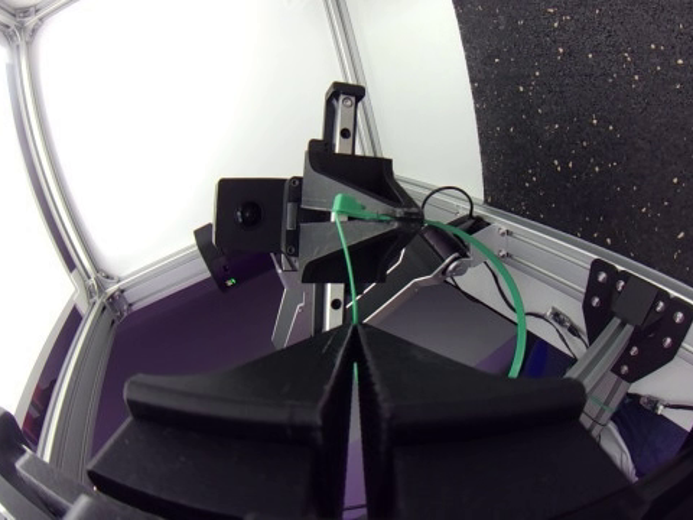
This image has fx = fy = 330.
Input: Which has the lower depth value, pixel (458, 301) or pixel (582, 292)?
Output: pixel (582, 292)
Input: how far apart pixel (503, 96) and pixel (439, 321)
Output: approx. 1531 millimetres
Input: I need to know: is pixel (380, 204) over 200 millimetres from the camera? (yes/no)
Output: no
